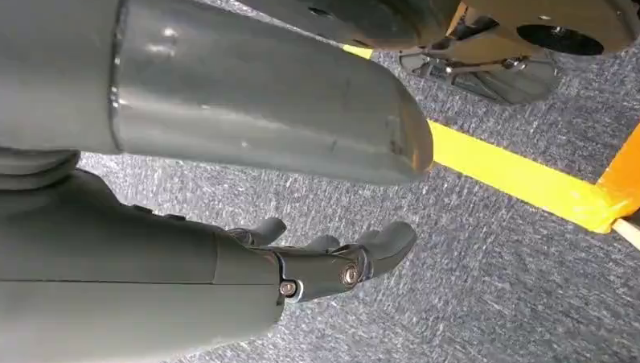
### How far is the surface at (x=449, y=138) from me, looking through this camera? Round it.
59cm

### The surface at (x=628, y=158) is how far from the surface at (x=422, y=290)? Round it.
37cm

### Camera distance of the surface at (x=572, y=343)? Round it.
53cm

### distance from camera to the surface at (x=469, y=315)? Round it.
60cm

### How far off is the surface at (x=411, y=32) from the surface at (x=449, y=138)? Round it.
51cm

